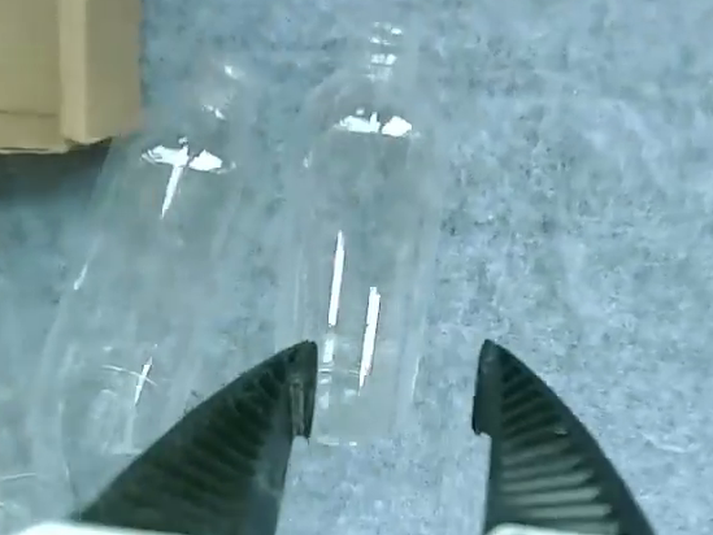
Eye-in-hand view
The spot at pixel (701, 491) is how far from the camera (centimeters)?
20.6 centimeters
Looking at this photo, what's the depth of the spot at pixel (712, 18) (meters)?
0.159 meters
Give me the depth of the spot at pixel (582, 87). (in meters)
0.165 meters
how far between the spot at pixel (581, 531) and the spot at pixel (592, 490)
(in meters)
0.009 meters
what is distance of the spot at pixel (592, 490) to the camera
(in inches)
3.4 inches
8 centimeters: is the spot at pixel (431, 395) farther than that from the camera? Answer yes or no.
Yes
